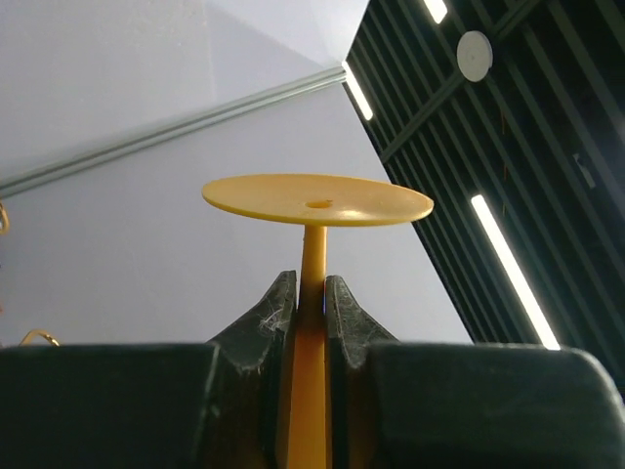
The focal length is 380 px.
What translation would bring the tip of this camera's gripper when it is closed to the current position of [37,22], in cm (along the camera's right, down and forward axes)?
(-37.0, -30.5, 36.4)

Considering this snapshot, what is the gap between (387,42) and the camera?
9.779 ft

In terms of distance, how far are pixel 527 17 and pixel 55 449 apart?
2795 millimetres

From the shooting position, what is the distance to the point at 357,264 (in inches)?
36.88

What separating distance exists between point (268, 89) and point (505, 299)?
2.798 metres

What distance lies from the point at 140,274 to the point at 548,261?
2.765m

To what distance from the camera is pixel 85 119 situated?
743mm

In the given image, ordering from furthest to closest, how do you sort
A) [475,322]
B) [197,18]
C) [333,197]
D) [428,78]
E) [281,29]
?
[475,322]
[428,78]
[281,29]
[197,18]
[333,197]

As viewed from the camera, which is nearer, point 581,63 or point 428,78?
point 581,63

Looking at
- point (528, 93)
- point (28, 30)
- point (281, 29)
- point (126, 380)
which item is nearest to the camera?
point (126, 380)

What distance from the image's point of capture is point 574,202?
8.096ft

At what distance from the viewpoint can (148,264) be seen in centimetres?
85.2

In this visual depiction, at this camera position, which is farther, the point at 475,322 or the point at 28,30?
the point at 475,322

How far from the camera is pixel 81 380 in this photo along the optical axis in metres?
0.032

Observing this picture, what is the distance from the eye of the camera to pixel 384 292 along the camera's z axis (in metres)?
0.935

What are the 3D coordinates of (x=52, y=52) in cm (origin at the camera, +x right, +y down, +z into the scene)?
(-39.0, -27.4, 56.7)

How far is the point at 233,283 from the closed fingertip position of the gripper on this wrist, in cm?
75.4

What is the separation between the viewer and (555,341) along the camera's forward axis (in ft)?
8.998

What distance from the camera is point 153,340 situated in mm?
823

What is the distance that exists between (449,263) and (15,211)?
124.11 inches

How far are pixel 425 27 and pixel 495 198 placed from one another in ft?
4.384

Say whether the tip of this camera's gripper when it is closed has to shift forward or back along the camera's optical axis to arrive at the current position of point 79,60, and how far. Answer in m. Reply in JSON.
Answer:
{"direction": "forward", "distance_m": 0.453}

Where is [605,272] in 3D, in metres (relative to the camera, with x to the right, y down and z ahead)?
(1.876, 0.233, 2.421)

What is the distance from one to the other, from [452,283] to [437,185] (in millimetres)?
939

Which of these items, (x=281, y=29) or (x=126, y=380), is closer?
(x=126, y=380)

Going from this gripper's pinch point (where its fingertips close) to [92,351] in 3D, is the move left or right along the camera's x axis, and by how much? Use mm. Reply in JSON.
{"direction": "left", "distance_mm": 18}

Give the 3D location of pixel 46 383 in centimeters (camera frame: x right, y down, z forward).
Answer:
(-2.3, 1.3, 3.2)
